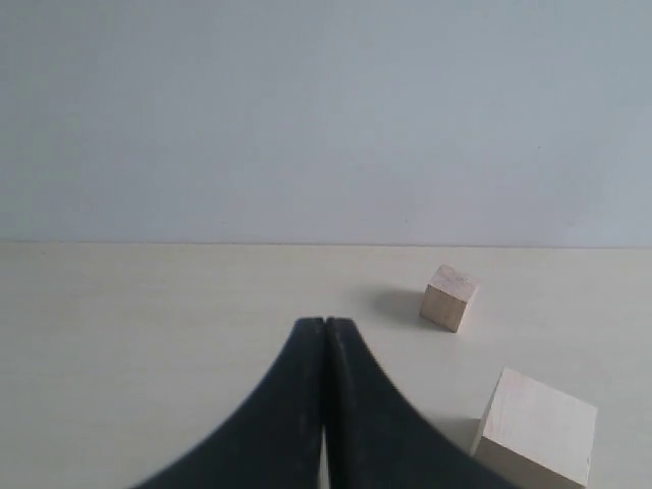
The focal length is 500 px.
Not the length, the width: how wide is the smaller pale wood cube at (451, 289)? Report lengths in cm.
It's about 4.9 centimetres across.
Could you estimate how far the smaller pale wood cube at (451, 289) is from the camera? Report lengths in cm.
Somewhere near 58.3 centimetres.
